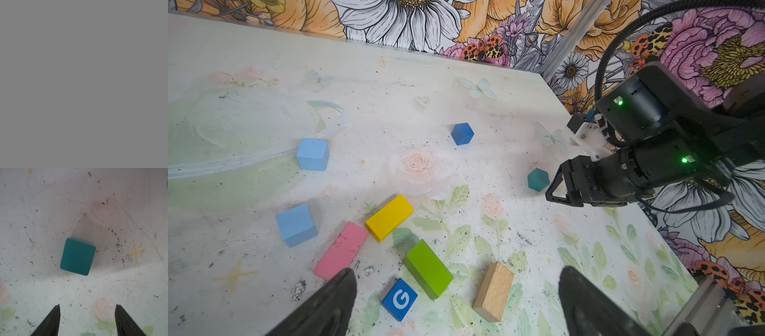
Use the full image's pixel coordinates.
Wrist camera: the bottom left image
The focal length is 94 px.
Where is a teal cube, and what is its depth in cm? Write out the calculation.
Location: (77, 255)
Endpoints: (63, 251), (92, 260)
Apparent size = √((92 − 63)² + (260 − 251)²) = 30 px
Physical size ≈ 3.0 cm
Distance = focal length × physical size ÷ apparent size = 94 × 3.0 ÷ 30 = 9.4 cm
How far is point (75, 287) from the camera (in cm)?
13.2
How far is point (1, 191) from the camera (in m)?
0.101
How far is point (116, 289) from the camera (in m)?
0.137
